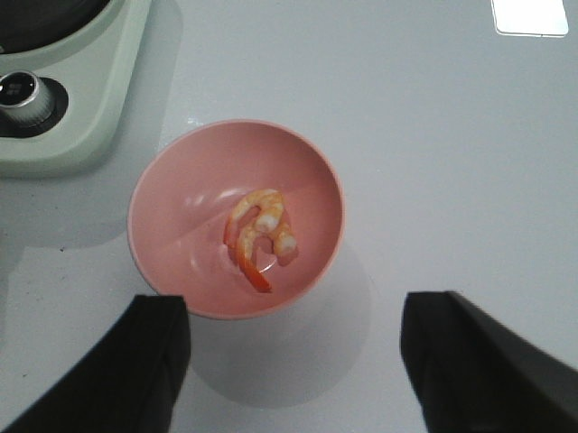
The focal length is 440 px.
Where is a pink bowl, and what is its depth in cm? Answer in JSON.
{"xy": [185, 194], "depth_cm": 31.8}
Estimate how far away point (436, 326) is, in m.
0.097
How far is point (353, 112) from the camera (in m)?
0.386
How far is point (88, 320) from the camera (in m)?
0.309
